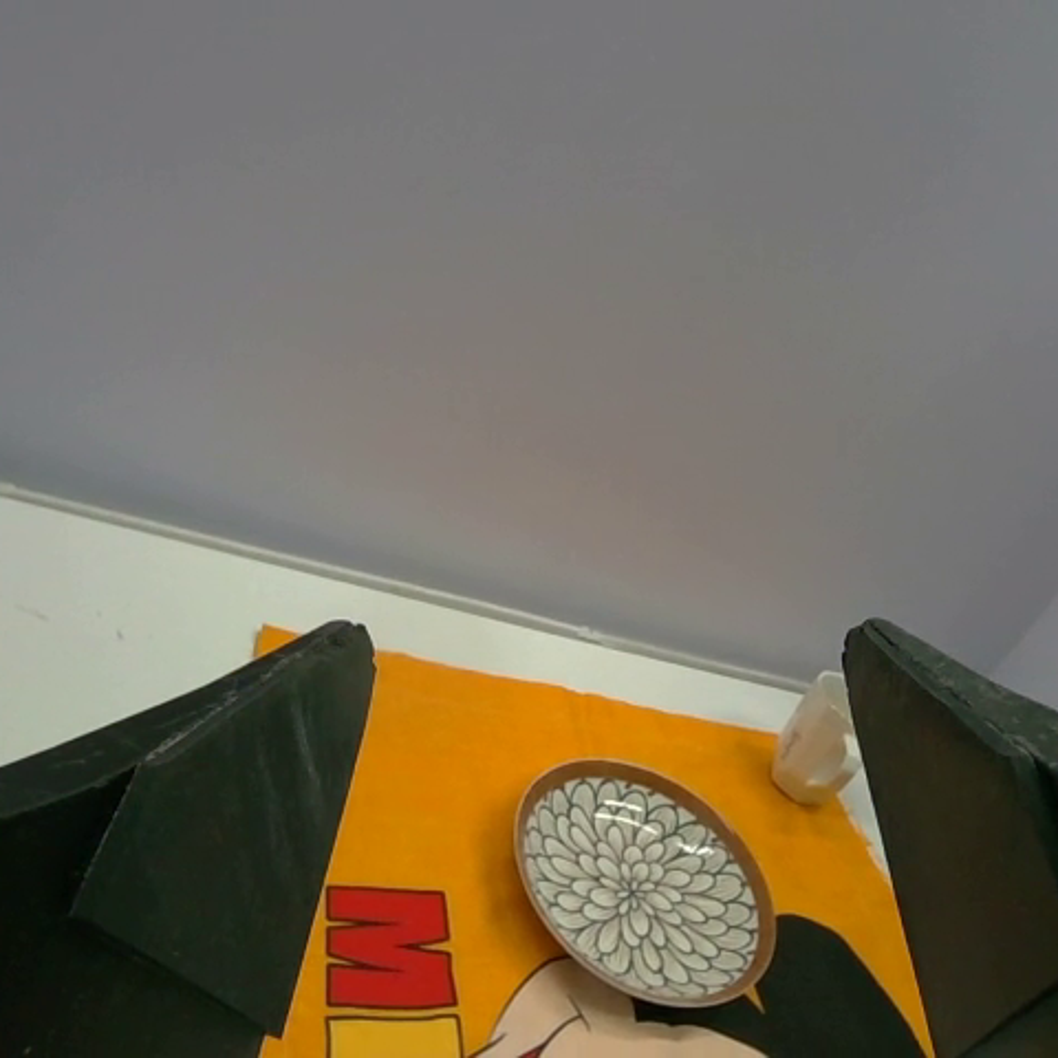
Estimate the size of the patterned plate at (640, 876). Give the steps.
Actual size ≈ 20.2 cm
Edge pixels: (544, 776), (741, 990)
Size in pixels = sqrt((741 - 544)^2 + (990 - 776)^2) = 291 px
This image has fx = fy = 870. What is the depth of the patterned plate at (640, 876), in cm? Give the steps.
Depth = focal length * actual size / size in pixels = 870 * 20.2 / 291 = 60.4 cm
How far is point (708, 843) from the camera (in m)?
0.681
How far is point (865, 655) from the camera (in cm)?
14.2
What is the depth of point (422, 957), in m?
0.508
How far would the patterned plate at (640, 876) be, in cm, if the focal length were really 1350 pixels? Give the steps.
Depth = focal length * actual size / size in pixels = 1350 * 20.2 / 291 = 93.7 cm
